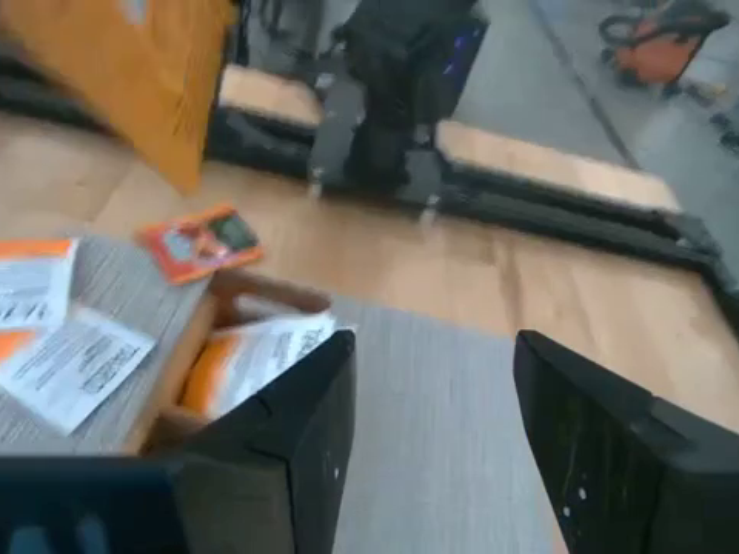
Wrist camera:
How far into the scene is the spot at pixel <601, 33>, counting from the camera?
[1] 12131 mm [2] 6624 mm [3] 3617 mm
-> 3
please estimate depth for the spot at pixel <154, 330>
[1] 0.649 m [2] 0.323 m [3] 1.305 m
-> 2
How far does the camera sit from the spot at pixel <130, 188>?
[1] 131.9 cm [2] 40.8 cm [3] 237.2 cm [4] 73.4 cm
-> 2
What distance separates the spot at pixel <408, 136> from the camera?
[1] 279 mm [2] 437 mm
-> 2
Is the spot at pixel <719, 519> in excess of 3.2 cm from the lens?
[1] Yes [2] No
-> 1
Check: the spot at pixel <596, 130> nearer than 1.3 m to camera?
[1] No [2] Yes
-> 1
